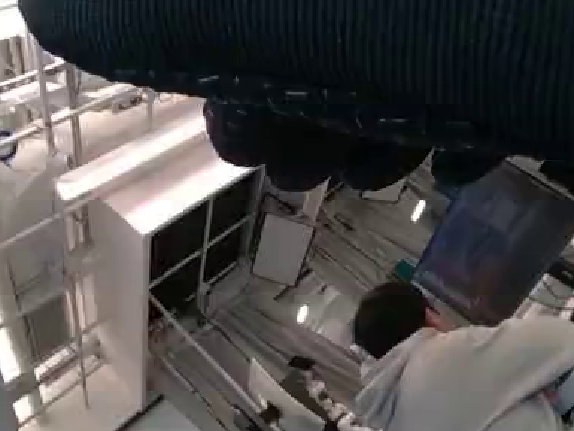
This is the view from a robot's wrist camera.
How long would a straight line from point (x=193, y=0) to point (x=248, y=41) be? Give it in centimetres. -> They're about 0.9 centimetres apart.
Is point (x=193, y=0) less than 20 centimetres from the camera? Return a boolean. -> True
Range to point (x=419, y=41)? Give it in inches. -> Its depth is about 2.4 inches.
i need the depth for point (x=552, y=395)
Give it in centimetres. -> Maybe 105.4 centimetres.
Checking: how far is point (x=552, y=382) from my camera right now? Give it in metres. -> Maybe 1.040 metres.
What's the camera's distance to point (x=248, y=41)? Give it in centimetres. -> Point (x=248, y=41) sits about 7.0 centimetres away.
